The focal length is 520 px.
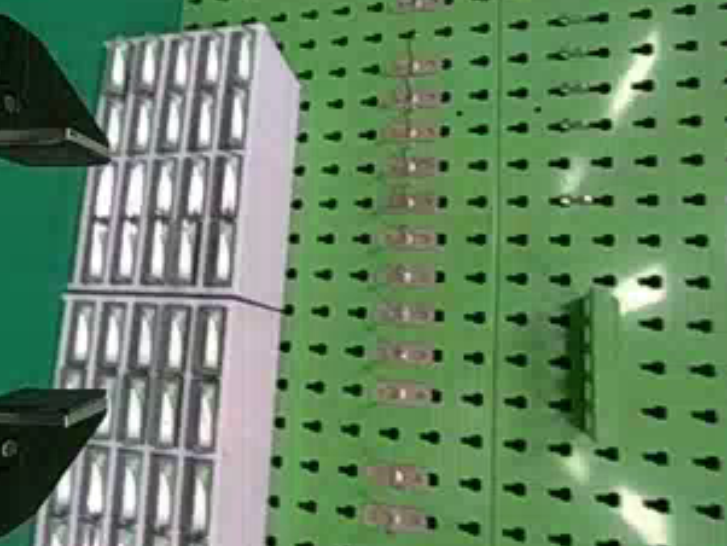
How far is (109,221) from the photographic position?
61.0 centimetres

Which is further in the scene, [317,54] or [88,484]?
[317,54]

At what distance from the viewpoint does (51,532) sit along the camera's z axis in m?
0.548

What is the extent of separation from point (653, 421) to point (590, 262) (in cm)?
19.4

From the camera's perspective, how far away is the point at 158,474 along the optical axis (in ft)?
1.764

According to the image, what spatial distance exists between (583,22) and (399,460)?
61.7cm

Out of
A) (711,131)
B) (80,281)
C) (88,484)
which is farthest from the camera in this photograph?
(711,131)

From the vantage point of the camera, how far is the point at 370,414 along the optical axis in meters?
0.666

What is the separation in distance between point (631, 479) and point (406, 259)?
0.362 meters

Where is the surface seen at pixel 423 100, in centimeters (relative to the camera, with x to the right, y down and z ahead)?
(8.2, -23.9, 72.8)

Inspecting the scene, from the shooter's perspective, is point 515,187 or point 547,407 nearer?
point 547,407

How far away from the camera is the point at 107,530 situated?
537mm

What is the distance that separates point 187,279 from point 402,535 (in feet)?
1.313

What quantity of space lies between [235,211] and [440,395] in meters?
0.337

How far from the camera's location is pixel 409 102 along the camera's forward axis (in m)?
0.732

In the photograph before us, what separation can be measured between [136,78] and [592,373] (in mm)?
631

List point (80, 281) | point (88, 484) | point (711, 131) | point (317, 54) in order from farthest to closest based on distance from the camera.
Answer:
point (317, 54)
point (711, 131)
point (80, 281)
point (88, 484)

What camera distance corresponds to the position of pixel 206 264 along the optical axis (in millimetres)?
574

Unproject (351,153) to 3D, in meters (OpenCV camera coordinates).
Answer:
(-0.018, -0.168, 0.736)

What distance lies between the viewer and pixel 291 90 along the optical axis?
724mm

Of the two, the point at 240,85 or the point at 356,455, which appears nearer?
the point at 240,85

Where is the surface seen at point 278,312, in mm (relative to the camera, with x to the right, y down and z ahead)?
(-115, 54, 700)

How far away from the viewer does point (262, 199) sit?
631 millimetres
